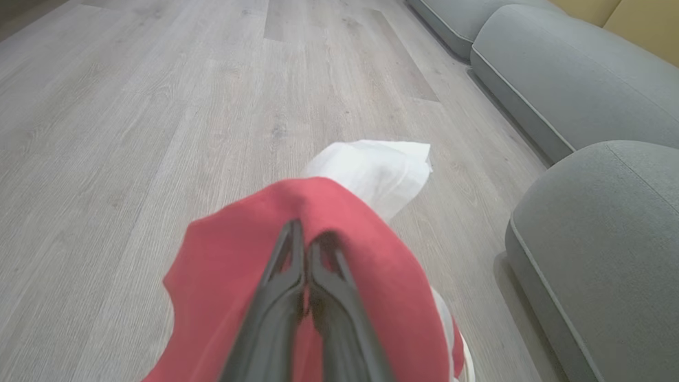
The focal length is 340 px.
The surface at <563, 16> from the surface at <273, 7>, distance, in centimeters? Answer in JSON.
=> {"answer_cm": 138.9}
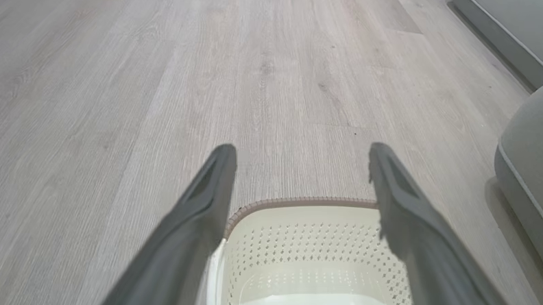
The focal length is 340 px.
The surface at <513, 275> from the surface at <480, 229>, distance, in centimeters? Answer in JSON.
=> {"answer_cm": 9.8}
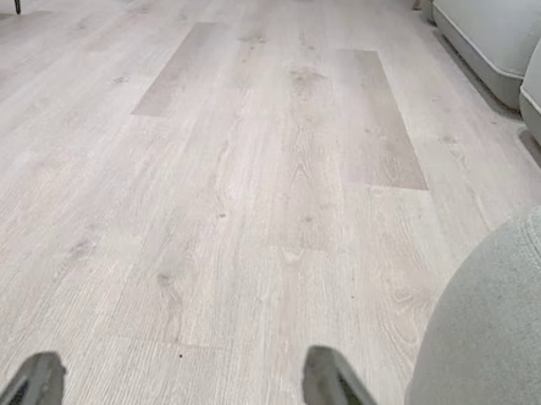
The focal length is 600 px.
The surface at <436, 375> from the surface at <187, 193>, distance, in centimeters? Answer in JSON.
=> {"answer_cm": 81.3}
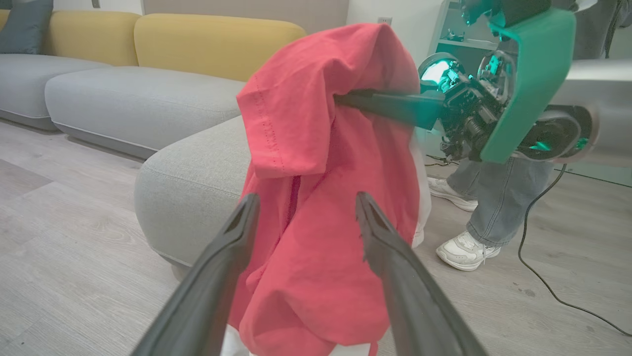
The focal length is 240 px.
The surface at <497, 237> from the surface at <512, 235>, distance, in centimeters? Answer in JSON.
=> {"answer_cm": 5.0}
